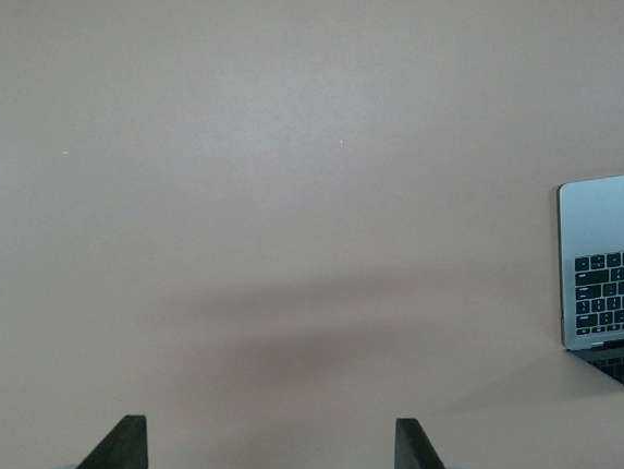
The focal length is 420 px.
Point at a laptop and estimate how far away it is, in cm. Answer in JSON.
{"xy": [599, 212], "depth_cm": 50.3}
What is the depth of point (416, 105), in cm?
48.7
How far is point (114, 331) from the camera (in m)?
0.539
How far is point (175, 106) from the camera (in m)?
0.490
